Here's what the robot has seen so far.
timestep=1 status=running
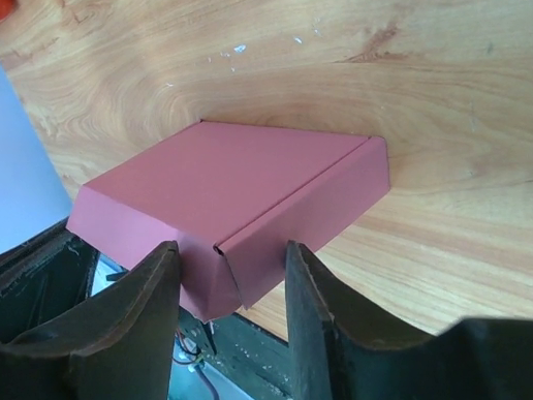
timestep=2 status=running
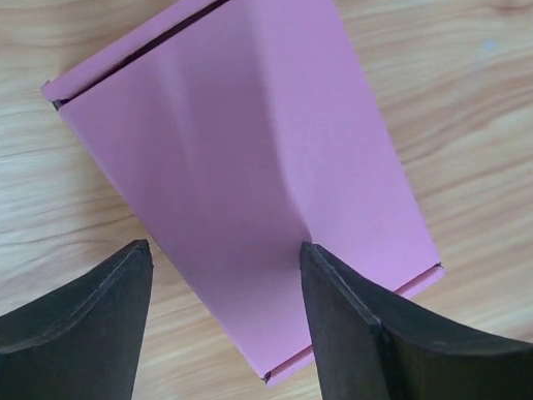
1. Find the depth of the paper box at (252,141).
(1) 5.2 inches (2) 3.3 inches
(1)
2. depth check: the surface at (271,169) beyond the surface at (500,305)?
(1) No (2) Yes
(1)
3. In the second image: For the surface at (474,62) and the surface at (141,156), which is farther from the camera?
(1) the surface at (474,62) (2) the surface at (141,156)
(1)
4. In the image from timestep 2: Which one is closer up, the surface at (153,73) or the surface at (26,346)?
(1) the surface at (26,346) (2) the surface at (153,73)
(1)
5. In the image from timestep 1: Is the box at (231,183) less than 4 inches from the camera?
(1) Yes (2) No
(2)
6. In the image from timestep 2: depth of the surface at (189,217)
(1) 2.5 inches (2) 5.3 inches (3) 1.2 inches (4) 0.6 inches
(2)
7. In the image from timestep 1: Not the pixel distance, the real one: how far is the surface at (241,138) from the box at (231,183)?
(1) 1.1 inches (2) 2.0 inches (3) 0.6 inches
(2)
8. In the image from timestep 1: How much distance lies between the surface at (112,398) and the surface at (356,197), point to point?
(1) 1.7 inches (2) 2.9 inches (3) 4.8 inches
(3)
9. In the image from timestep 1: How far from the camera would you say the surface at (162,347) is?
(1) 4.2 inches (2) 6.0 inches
(1)
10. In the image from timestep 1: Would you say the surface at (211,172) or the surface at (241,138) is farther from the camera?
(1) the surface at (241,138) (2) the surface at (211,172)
(1)
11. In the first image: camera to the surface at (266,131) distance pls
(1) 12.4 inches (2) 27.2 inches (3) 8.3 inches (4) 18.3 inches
(3)
